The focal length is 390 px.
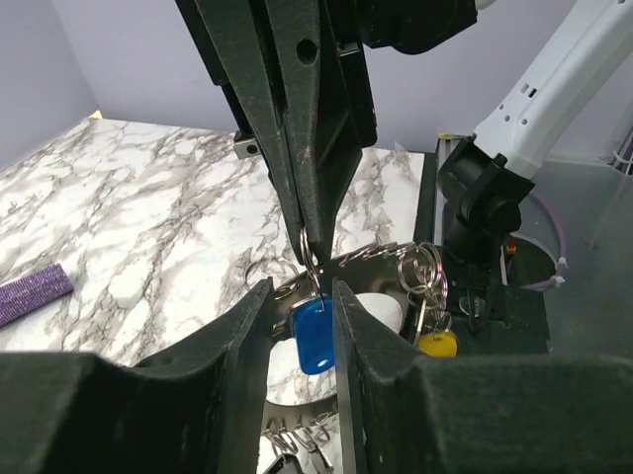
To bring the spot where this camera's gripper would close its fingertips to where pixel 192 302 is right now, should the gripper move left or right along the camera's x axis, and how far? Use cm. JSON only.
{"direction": "left", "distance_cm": 14.2}

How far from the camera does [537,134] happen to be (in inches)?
14.13

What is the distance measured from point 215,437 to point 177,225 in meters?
0.525

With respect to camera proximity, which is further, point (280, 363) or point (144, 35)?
point (144, 35)

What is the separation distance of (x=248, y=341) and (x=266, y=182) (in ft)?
1.815

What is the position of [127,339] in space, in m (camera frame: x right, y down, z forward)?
(-0.208, 0.106, 0.417)

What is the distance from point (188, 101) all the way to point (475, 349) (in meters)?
0.707

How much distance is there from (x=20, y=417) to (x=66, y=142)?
0.880 m

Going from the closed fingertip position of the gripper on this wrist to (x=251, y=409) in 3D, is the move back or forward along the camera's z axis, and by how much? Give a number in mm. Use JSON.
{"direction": "back", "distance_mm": 51}

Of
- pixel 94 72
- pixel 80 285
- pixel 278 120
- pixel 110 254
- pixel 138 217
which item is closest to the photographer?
pixel 278 120

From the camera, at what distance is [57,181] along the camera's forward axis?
0.648 meters

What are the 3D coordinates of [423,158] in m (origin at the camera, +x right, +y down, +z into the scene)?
(0.182, -0.145, 0.672)

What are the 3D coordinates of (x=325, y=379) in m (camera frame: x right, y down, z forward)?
(0.007, 0.135, 0.378)

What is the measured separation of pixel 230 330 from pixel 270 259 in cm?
40.8

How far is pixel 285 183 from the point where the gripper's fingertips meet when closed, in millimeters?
42

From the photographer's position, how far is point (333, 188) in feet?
0.584

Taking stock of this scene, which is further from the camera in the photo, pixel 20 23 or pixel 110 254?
pixel 20 23

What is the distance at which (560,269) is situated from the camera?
0.464 meters

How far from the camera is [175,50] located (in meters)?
0.725

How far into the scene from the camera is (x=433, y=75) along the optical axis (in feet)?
2.111

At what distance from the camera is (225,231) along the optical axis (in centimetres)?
54.2

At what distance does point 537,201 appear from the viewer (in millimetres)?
568

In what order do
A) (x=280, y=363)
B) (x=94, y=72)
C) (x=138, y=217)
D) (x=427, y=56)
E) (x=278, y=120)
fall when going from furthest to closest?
(x=94, y=72), (x=427, y=56), (x=138, y=217), (x=280, y=363), (x=278, y=120)

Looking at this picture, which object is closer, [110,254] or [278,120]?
[278,120]

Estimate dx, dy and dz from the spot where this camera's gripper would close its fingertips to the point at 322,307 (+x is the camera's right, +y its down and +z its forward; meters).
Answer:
(0.008, 0.009, 0.011)

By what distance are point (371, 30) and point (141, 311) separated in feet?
1.241

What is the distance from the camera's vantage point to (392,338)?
91mm
